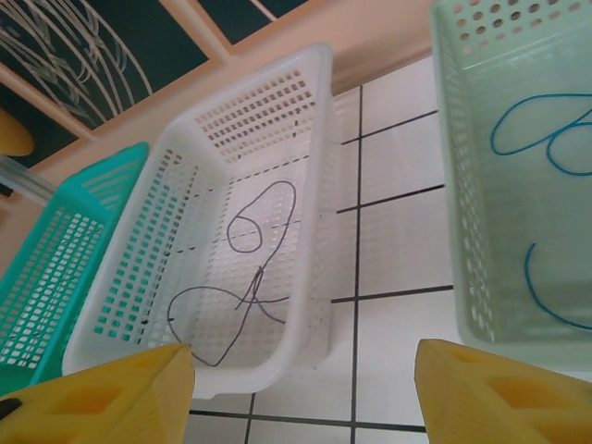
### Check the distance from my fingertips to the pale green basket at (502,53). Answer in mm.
401 millimeters

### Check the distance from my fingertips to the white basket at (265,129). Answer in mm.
417 millimeters

